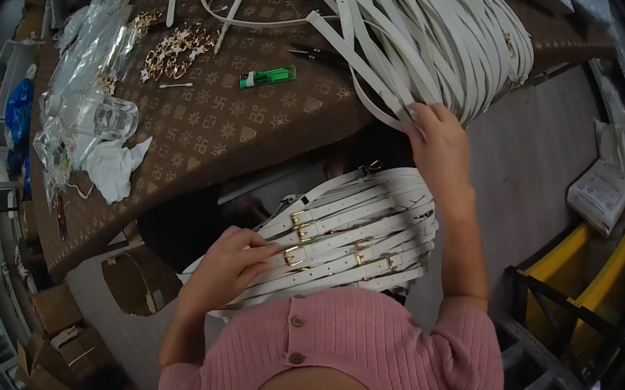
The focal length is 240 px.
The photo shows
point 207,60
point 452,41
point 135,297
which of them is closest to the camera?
point 452,41

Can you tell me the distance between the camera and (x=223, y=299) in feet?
0.851

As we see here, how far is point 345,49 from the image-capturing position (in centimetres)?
24.7

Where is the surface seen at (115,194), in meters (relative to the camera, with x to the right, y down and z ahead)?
(-0.353, -0.001, 0.326)

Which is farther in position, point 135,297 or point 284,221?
point 135,297

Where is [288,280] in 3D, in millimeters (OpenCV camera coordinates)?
(-32, 115, 308)

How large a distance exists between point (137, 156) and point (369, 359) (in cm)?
44.3

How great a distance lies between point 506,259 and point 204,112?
55.42 inches

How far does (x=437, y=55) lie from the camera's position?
240 mm

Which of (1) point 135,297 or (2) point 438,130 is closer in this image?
(2) point 438,130

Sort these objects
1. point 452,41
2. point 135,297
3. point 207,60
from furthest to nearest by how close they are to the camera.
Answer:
point 135,297
point 207,60
point 452,41

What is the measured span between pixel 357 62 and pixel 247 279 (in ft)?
0.988

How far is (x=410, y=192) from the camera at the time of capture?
396 millimetres

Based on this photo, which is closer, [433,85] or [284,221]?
[433,85]

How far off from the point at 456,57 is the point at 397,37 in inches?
3.24

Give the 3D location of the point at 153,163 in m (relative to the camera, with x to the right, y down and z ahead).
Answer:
(-0.258, -0.052, 0.327)

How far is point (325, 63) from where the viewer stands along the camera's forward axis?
0.946 ft

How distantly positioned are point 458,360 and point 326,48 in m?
0.392

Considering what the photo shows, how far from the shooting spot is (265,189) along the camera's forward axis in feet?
3.373

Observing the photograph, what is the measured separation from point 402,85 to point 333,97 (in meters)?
0.094

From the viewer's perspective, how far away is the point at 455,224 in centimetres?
24.8

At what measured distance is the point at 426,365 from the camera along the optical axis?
15.9cm

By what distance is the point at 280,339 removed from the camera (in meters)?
0.215
